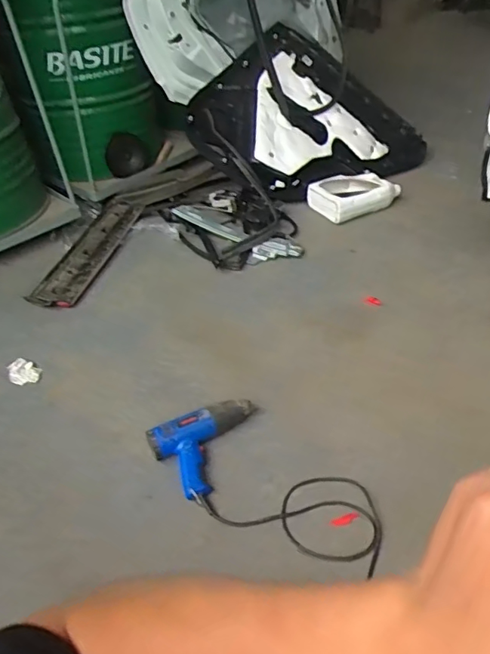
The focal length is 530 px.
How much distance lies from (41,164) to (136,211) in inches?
15.62

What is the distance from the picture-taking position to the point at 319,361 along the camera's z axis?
4.528 feet

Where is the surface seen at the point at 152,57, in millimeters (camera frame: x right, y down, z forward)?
(-352, -1026, 2047)

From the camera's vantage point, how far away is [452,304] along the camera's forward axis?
1500 millimetres

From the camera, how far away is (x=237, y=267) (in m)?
1.719

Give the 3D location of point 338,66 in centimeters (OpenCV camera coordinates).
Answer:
(38.3, -106.8, 221.2)

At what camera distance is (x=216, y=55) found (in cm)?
209.0

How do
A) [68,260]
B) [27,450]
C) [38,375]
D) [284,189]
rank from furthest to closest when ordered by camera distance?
[284,189] → [68,260] → [38,375] → [27,450]

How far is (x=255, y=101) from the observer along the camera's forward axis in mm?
2059

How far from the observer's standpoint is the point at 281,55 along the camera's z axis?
2104mm

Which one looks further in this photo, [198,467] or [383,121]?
[383,121]

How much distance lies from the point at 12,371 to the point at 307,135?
4.616 ft

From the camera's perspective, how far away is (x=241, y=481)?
1.109 m

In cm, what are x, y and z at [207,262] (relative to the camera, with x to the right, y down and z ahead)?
(-12.2, -20.8, 172.1)

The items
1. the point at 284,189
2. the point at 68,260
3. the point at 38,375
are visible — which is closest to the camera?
the point at 38,375

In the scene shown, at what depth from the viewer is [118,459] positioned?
45.56 inches

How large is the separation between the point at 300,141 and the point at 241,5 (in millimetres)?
604

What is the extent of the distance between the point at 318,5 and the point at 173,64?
2.430 feet

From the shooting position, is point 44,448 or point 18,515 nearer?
point 18,515

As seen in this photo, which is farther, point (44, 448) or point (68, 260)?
point (68, 260)

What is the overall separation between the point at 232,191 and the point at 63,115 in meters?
0.741

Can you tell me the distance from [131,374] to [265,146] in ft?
3.666

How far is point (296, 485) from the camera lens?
3.585 feet
